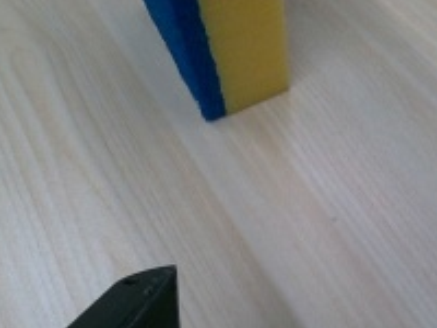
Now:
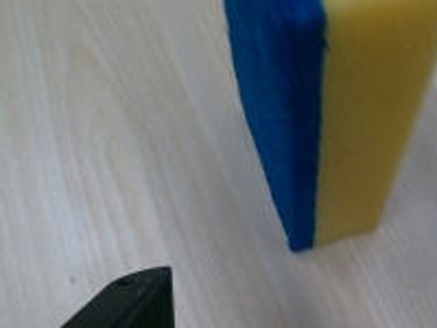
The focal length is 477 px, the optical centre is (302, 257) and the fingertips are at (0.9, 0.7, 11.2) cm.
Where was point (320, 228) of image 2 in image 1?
[229, 100]
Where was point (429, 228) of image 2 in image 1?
[341, 80]
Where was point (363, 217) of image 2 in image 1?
[271, 81]
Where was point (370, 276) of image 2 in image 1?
[289, 134]
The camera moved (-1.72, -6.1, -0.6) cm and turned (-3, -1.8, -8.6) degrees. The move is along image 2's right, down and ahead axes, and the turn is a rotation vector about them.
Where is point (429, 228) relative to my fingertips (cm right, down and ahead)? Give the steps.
Same point in image 1: (341, 80)
Lens distortion: small
Corrected for the turn = (341, 80) rotated by (3, 1.8, 8.6) degrees = (386, 60)
Disparity in y = 60 − 228 = -168 px
Pixels from centre = 60 − 257 = -197 px
Depth = (focal length × move down − pixels from centre × move ahead) ÷ disparity = (477 × (-6.1) − (-197) × (-0.6)) ÷ (-168) = (-2909.7 − 118.2) ÷ (-168) = -3027.9 ÷ (-168) = 18.0 cm
Right of the camera = (x − centre x) × depth ÷ focal length = (429 − 302) × 18.0 ÷ 477 = 4.8 cm
Down from the camera = (y − centre y) × depth ÷ focal length = (228 − 257) × 18.0 ÷ 477 = -1.1 cm
From the fingertips = (right, down, depth) − fingertips = (4.8, -1.1, 18.0) − (0.9, 0.7, 11.2) = (3.9, -1.8, 6.8) cm
Would closing now pinch that exact spot? no
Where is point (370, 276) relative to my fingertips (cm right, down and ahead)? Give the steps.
Same point in image 1: (289, 134)
Lens distortion: small
Corrected for the turn = (289, 134) rotated by (3, 1.8, 8.6) degrees = (325, 108)
Disparity in y = 108 − 276 = -168 px
Pixels from centre = 108 − 257 = -149 px
Depth = (focal length × move down − pixels from centre × move ahead) ÷ disparity = (477 × (-6.1) − (-149) × (-0.6)) ÷ (-168) = (-2909.7 − 89.4) ÷ (-168) = -2999.1 ÷ (-168) = 17.9 cm
Right of the camera = (x − centre x) × depth ÷ focal length = (370 − 302) × 17.9 ÷ 477 = 2.6 cm
Down from the camera = (y − centre y) × depth ÷ focal length = (276 − 257) × 17.9 ÷ 477 = 0.7 cm
From the fingertips = (right, down, depth) − fingertips = (2.6, 0.7, 17.9) − (0.9, 0.7, 11.2) = (1.7, 0.0, 6.7) cm
Would closing now pinch that exact spot? no
